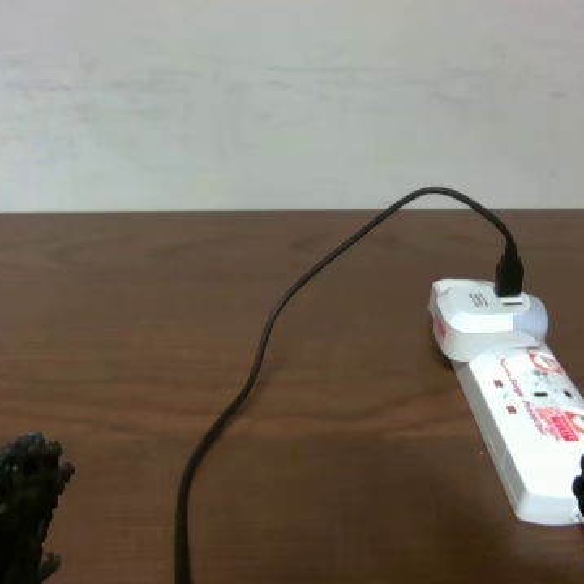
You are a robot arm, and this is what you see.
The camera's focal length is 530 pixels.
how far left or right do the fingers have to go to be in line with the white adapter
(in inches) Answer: right: 5.1
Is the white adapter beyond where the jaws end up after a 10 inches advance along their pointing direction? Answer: no
